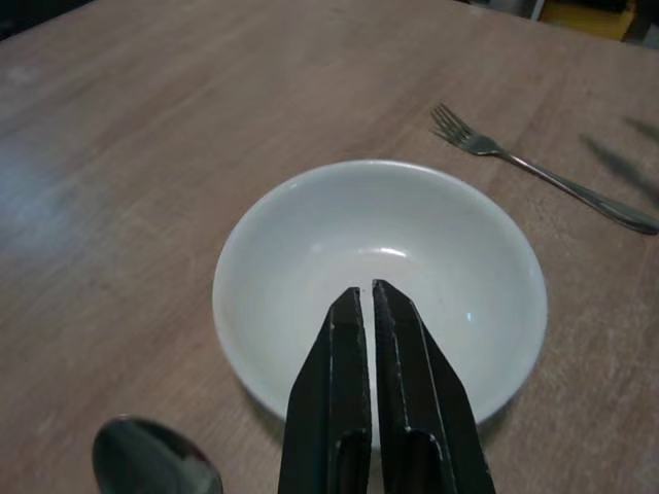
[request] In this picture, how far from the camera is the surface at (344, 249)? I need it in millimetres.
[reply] ~241 mm
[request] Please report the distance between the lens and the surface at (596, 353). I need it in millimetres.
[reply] ~214 mm
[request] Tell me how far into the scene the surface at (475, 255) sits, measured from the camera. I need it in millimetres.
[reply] ~229 mm
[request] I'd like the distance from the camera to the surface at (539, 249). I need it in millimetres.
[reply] ~255 mm
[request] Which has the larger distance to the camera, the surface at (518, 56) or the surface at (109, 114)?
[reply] the surface at (518, 56)
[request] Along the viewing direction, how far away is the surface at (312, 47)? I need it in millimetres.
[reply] ~427 mm
